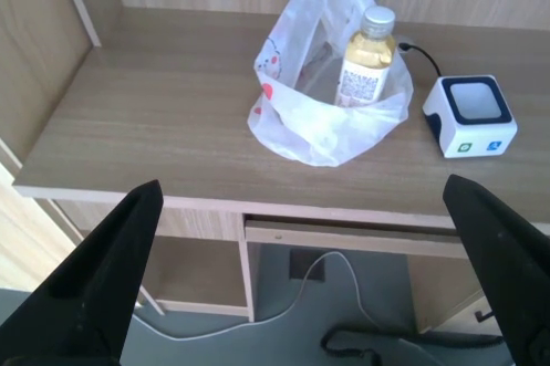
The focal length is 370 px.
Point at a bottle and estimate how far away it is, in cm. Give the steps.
Location: (370, 54)
Edge pixels: (346, 52), (390, 63)
Size in the image = √((390 − 346)² + (63 − 52)²) = 45 px
Actual size ≈ 5.7 cm
Depth = focal length × actual size ÷ size in the image = 370 × 5.7 ÷ 45 = 46.9 cm
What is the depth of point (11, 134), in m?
0.53
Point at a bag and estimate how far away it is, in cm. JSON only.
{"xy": [318, 133], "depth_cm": 47.5}
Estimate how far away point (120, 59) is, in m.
0.66
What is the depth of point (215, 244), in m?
1.10
